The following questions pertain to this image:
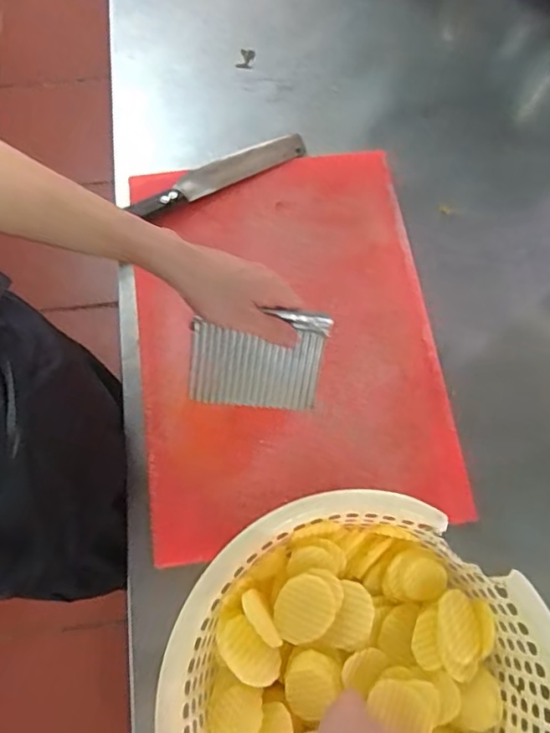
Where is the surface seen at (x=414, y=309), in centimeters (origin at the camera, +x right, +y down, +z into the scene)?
(17.5, -7.7, 70.3)

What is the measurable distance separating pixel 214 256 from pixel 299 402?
0.173 meters

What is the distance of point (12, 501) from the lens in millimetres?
443

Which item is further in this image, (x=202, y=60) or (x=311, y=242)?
(x=202, y=60)

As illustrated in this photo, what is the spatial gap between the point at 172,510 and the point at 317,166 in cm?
48.3

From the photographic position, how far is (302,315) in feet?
1.718

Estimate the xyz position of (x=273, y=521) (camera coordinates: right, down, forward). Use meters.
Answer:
(-0.002, 0.137, 0.513)

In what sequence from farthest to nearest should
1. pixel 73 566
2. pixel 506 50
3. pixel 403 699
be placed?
pixel 506 50 > pixel 73 566 > pixel 403 699

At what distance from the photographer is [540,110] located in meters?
0.936

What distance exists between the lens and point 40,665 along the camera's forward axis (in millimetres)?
1302

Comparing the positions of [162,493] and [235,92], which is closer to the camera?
[162,493]

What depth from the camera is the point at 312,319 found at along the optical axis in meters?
0.525

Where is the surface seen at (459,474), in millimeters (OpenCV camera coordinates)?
(203, 114, 623)

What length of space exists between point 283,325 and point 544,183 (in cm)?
52.0

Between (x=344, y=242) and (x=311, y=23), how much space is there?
1.303 feet

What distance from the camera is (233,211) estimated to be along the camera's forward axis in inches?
28.99

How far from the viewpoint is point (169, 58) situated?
0.846 metres

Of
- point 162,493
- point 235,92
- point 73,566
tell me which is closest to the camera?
point 73,566

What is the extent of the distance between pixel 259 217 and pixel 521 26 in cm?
59.5

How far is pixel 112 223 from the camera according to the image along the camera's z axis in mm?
444

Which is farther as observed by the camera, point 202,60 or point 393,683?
point 202,60

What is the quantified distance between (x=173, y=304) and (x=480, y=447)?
41.0 centimetres

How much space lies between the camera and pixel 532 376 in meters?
0.693
